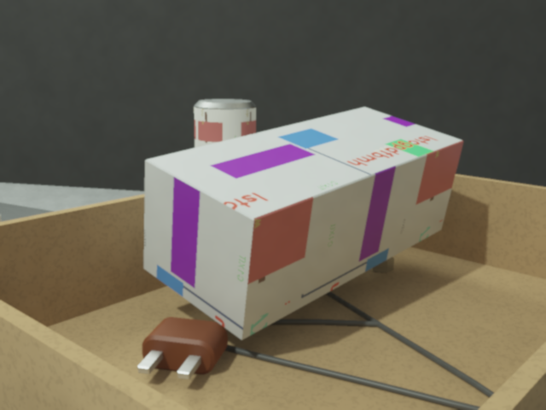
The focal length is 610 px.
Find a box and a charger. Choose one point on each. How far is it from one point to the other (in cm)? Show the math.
Box: pixel (292, 212), depth ≈ 32.8 cm
Charger: pixel (183, 347), depth ≈ 33.0 cm
Offset across the image ≈ 9.4 cm
Depth offset = 33.0 − 32.8 = 0.2 cm
Straight-line distance = √(offset across the image² + depth offset²) = √(9.4² + 0.2²) = 9.4 cm
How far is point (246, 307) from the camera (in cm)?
33.1
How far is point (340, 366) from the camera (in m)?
0.345
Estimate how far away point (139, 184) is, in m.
0.946
